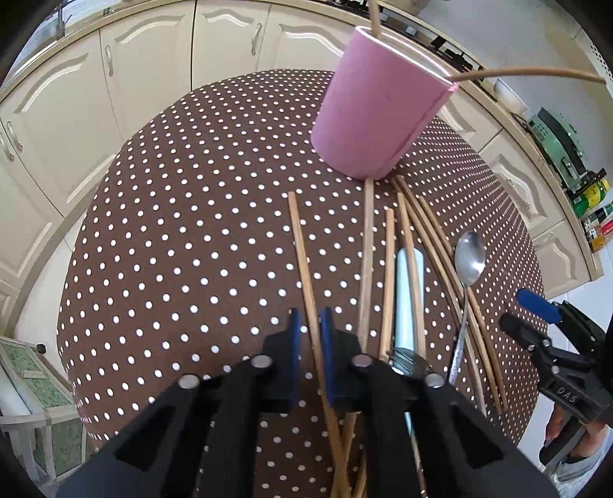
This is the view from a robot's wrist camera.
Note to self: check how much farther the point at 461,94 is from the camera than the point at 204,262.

11.7 in

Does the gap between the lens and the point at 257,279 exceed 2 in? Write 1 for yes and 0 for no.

1

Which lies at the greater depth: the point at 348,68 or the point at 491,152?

the point at 491,152

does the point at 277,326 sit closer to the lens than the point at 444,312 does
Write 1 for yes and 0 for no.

1

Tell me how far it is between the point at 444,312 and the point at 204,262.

6.8 in

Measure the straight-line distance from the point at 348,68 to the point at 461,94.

23.2 in

